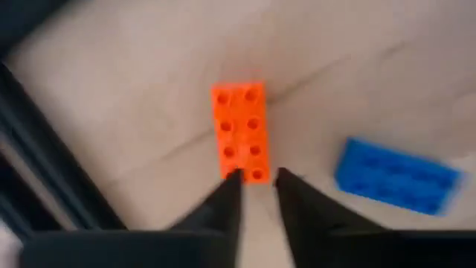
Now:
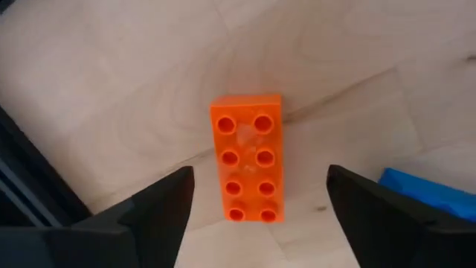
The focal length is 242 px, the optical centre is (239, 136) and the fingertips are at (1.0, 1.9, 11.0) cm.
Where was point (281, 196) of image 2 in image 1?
[266, 156]
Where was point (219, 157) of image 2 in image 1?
[218, 127]
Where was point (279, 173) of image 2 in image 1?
[264, 136]
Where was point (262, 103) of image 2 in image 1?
[251, 83]
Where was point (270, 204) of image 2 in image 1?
[258, 163]
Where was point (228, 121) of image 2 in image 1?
[224, 98]
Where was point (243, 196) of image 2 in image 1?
[237, 159]
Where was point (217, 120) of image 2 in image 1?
[216, 97]
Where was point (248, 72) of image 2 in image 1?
[238, 64]
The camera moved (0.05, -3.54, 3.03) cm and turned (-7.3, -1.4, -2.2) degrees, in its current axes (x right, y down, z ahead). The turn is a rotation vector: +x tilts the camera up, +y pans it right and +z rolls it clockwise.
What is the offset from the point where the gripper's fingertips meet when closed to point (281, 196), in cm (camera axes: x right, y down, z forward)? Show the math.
In image 1: (266, 156)
Lens distortion: small
Corrected for the turn = (266, 156) rotated by (7.3, 1.4, 2.2) degrees = (272, 126)
Shift in y = 126 - 196 = -70 px
Pixels from centre = 126 - 136 = -10 px
Depth = (focal length * move down - pixels from centre * move ahead) / shift = (242 * (-3.54) - (-10) * 3.03) / (-70) = (-856.68 - (-30.3)) / (-70) = -826.38 / (-70) = 11.8 cm
Right of the camera = (x - centre x) * depth / focal length = (281 - 239) * 11.8 / 242 = 2.0 cm
Down from the camera = (y - centre y) * depth / focal length = (196 - 136) * 11.8 / 242 = 2.9 cm
Offset = (right, down, depth) - fingertips = (2.0, 2.9, 11.8) - (1.0, 1.9, 11.0) = (1.0, 1.0, 0.8) cm
Is that point where the fingertips would close? maybe
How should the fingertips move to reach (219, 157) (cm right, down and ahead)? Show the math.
In image 1: (218, 127)
Lens distortion: small
Corrected for the turn = (218, 127) rotated by (7.3, 1.4, 2.2) degrees = (225, 95)
Shift in y = 95 - 157 = -62 px
Pixels from centre = 95 - 136 = -41 px
Depth = (focal length * move down - pixels from centre * move ahead) / shift = (242 * (-3.54) - (-41) * 3.03) / (-62) = (-856.68 - (-124.23)) / (-62) = -732.45 / (-62) = 11.8 cm
Right of the camera = (x - centre x) * depth / focal length = (219 - 239) * 11.8 / 242 = -1.0 cm
Down from the camera = (y - centre y) * depth / focal length = (157 - 136) * 11.8 / 242 = 1.0 cm
Offset = (right, down, depth) - fingertips = (-1.0, 1.0, 11.8) - (1.0, 1.9, 11.0) = (-2.0, -0.9, 0.8) cm
Is that point where the fingertips would close? maybe
